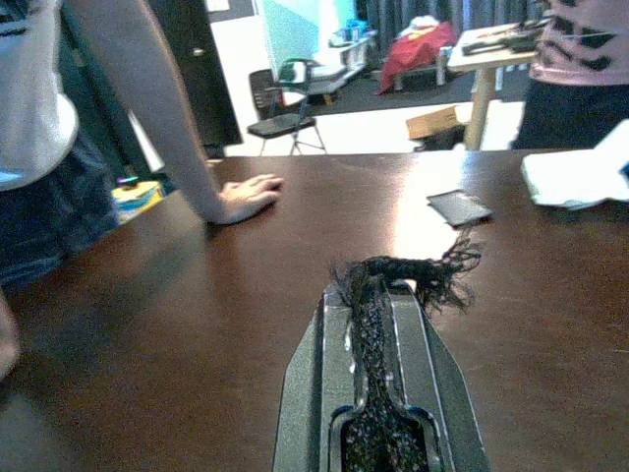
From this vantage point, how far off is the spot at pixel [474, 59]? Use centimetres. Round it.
140 centimetres.
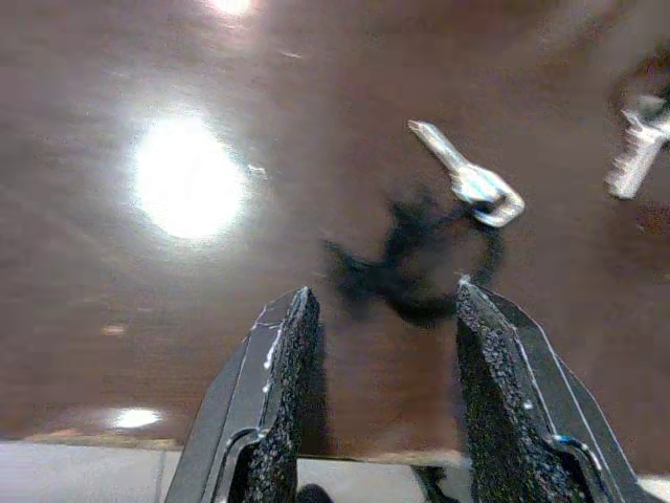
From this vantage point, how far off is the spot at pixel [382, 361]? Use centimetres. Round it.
12 centimetres.
